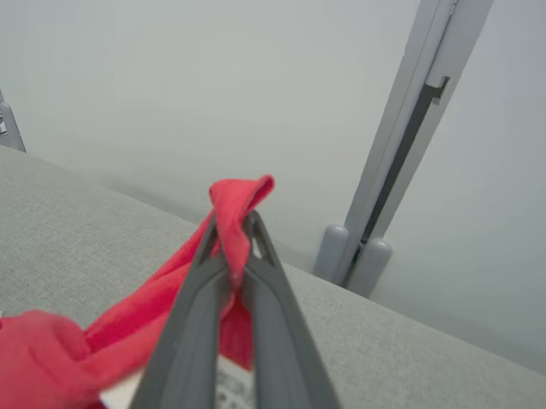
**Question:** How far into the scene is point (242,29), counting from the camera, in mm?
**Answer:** 441

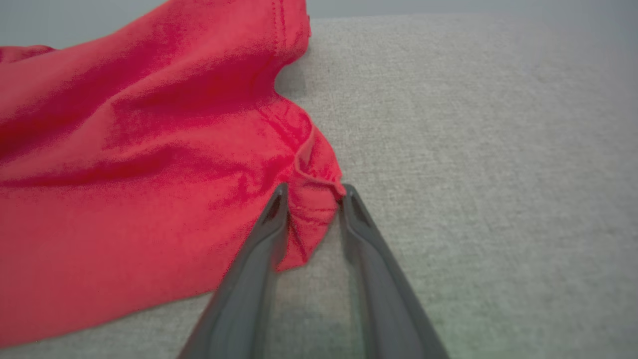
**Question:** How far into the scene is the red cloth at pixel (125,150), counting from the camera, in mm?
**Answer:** 92

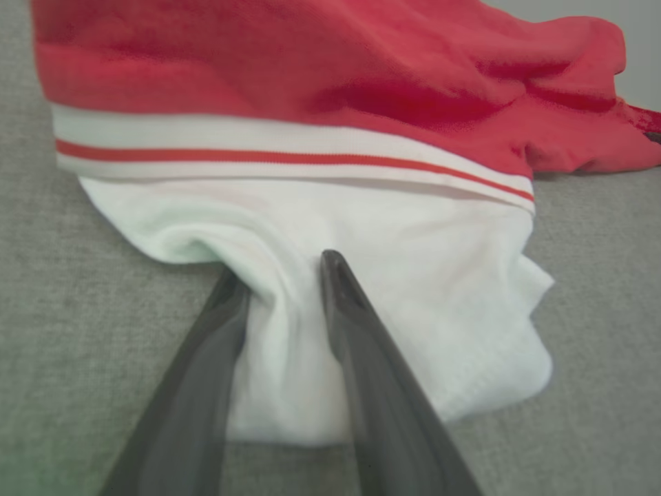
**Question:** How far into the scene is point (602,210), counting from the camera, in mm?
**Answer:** 180

